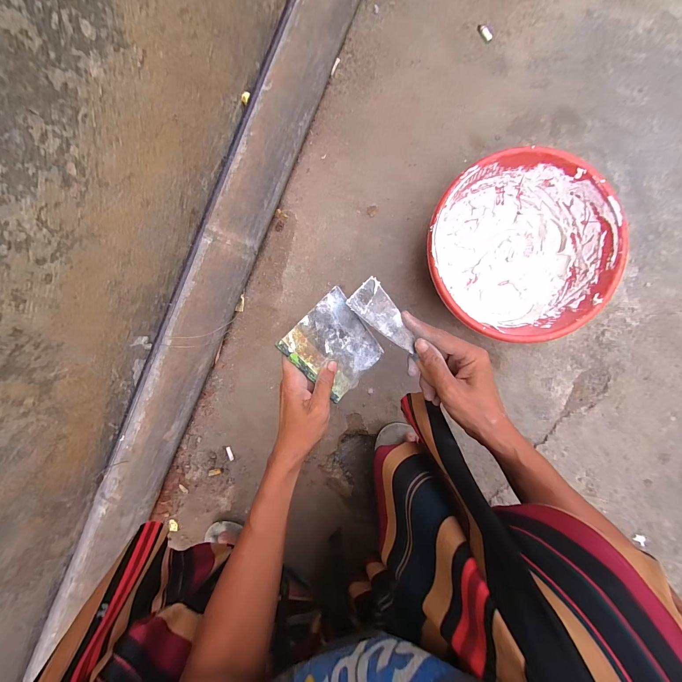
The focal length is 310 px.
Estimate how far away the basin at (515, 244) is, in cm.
47.2
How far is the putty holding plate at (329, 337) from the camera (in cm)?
35.8
